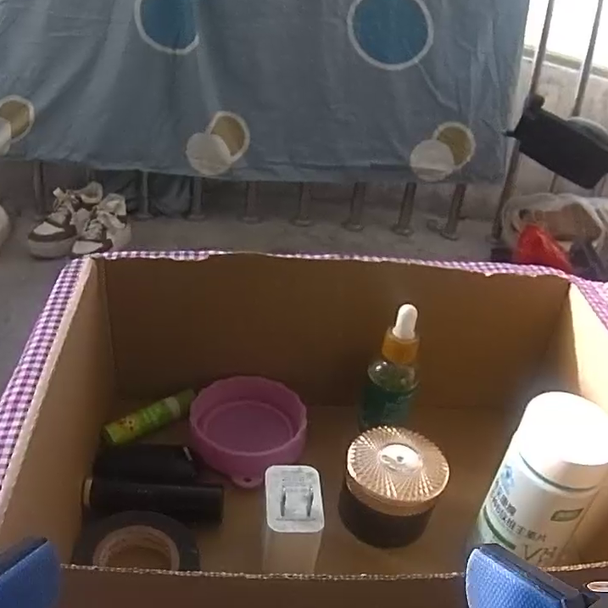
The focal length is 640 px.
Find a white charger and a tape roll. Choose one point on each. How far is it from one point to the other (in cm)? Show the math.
White charger: pixel (295, 516), depth ~ 28.6 cm
Tape roll: pixel (132, 541), depth ~ 30.8 cm
Gap in the image plane ~ 8.2 cm
Depth gap = 30.8 - 28.6 = 2.2 cm
Total distance = sqrt(gap in the image plane**2 + depth gap**2) = sqrt(8.2**2 + 2.2**2) = 8.5 cm
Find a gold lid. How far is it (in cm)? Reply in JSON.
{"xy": [396, 483], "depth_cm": 31.1}
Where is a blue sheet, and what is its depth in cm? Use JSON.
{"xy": [175, 8], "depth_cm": 121.6}
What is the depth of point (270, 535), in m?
0.282
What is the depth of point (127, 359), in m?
0.385
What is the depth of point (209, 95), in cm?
136.5
